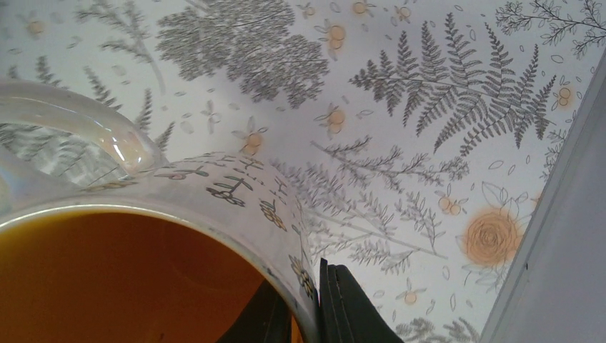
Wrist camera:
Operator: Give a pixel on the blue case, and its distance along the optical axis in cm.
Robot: No blue case in view
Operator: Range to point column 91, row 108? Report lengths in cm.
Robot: 20.2 centimetres
